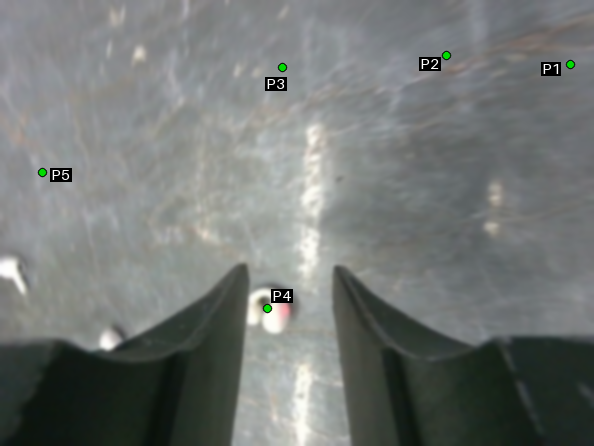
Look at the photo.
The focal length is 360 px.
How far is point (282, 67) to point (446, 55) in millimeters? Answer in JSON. {"result_mm": 71}
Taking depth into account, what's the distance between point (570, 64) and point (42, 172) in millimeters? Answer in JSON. {"result_mm": 313}
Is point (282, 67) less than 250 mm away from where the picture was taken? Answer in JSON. {"result": true}
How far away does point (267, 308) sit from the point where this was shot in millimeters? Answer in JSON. {"result_mm": 200}
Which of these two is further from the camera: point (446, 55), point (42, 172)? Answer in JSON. {"result": "point (42, 172)"}
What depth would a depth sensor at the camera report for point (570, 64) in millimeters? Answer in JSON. {"result_mm": 127}
